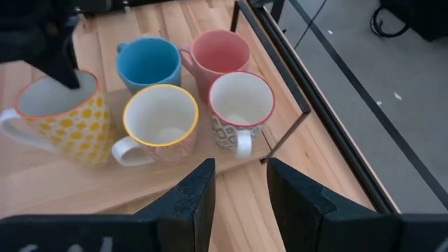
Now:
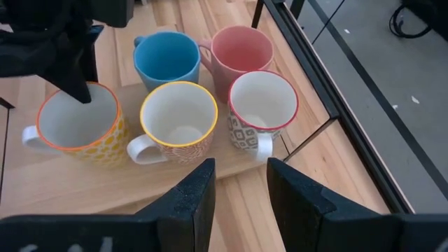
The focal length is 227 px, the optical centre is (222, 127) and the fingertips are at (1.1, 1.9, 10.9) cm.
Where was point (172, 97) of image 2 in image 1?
[154, 100]
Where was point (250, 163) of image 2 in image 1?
[234, 161]
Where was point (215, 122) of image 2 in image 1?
[196, 122]
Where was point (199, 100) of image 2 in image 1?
[180, 101]
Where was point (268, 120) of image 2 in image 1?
[247, 117]
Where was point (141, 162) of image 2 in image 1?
[127, 164]
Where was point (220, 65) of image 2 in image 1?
[200, 68]
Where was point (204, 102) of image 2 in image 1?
[185, 103]
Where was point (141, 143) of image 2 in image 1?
[124, 144]
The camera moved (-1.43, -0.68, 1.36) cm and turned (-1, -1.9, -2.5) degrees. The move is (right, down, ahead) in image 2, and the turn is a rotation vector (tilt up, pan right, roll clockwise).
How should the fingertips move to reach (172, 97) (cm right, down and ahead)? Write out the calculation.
In image 1: (154, 100)
Lens distortion: small
With the camera's turn undone = (154, 100) rotated by (1, 1.9, 2.5) degrees = (163, 93)
Parallax in x = 163 − 172 = -9 px, too small to triangulate
Estimated depth ≈ 28.0 cm
Right of the camera = (x − centre x) × depth / focal length = (172 − 222) × 28.0 / 227 = -6.2 cm
Down from the camera = (y − centre y) × depth / focal length = (97 − 127) × 28.0 / 227 = -3.7 cm
Offset = (right, down, depth) − fingertips = (-6.2, -3.7, 28.0) − (1.1, 1.9, 10.9) = (-7.3, -5.6, 17.1) cm
Between the fingers? no
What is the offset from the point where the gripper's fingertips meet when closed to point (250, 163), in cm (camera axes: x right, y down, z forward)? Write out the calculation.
In image 1: (234, 161)
Lens distortion: small
With the camera's turn undone = (234, 161) rotated by (1, 1.9, 2.5) degrees = (240, 158)
Parallax in x = 240 − 250 = -10 px
Pixels from centre = 240 − 222 = 18 px
Depth = (focal length × move right − pixels from centre × move ahead) / parallax = (227 × (-1.43) − 18 × 1.36) / (-10) = (-324.61 − 24.48) / (-10) = -349.09 / (-10) = 34.9 cm
Right of the camera = (x − centre x) × depth / focal length = (250 − 222) × 34.9 / 227 = 4.3 cm
Down from the camera = (y − centre y) × depth / focal length = (163 − 127) × 34.9 / 227 = 5.5 cm
Offset = (right, down, depth) − fingertips = (4.3, 5.5, 34.9) − (1.1, 1.9, 10.9) = (3.2, 3.6, 24.0) cm
Between the fingers? no
